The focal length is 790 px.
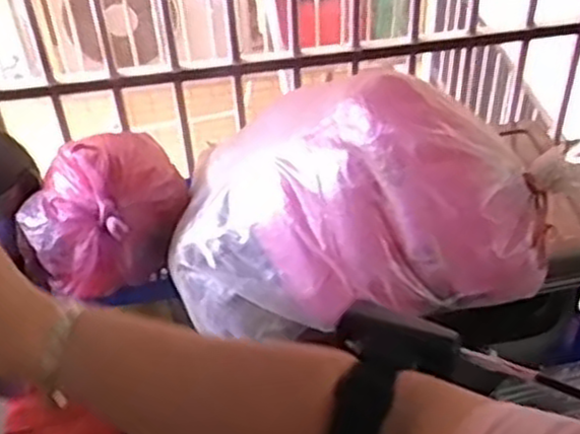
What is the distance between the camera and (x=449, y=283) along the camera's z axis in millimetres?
1088

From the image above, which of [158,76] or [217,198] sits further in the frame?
[158,76]

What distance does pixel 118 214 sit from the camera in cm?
120.6

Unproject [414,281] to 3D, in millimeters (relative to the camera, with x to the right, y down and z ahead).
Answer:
(174, 90, 1093)

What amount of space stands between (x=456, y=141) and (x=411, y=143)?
0.187 ft

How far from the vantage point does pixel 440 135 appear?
1008 mm

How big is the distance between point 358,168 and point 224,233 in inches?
9.51

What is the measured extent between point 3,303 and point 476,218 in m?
0.734

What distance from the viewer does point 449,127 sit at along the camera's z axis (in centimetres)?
101.2

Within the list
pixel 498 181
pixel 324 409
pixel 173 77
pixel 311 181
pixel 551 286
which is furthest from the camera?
pixel 173 77

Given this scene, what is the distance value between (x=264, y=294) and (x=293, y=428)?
764 mm

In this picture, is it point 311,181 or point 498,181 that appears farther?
point 311,181

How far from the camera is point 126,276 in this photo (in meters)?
1.268

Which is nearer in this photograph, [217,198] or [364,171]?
[364,171]

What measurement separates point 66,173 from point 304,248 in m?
0.395

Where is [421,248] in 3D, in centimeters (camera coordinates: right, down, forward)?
(17.8, 4.3, 106.6)

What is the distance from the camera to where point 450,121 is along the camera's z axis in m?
1.016

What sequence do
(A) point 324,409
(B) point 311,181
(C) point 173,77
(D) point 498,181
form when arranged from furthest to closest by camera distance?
(C) point 173,77 > (B) point 311,181 > (D) point 498,181 > (A) point 324,409

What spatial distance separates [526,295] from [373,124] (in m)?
0.337

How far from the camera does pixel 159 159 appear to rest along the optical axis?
1317 mm

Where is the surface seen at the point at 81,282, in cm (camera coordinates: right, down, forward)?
(-32.8, 10.3, 124.1)

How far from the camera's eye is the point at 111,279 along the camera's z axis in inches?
49.64

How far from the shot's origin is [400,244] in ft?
3.520
